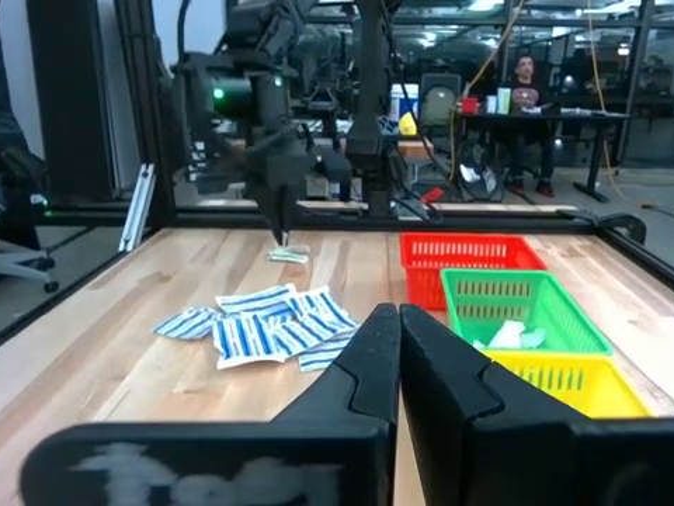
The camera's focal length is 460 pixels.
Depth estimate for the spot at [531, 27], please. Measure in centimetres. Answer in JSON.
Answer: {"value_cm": 396.4}
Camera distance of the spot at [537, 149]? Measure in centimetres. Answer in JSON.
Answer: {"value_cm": 410.5}
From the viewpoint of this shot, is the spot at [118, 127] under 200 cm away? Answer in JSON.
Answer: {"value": false}
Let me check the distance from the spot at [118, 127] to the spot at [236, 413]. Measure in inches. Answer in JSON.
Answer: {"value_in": 153.7}
